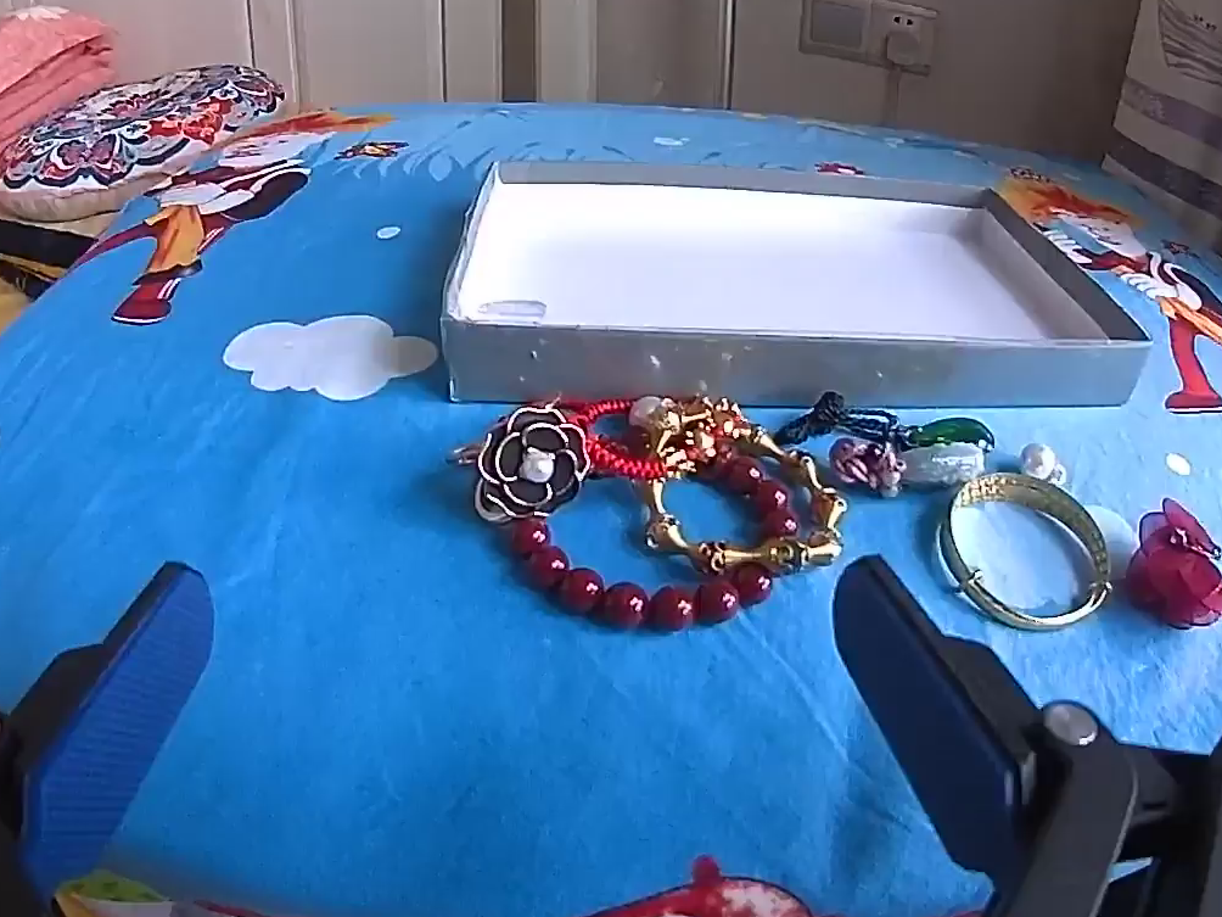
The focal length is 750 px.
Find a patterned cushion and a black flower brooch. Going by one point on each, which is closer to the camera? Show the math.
Patterned cushion: at (104, 147), depth ≈ 66.5 cm
Black flower brooch: at (530, 460), depth ≈ 19.6 cm
Comparison: 19.6 < 66.5
Closer: black flower brooch
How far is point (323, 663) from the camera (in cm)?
17.3
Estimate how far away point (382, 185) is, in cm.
44.7
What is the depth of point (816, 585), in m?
0.189
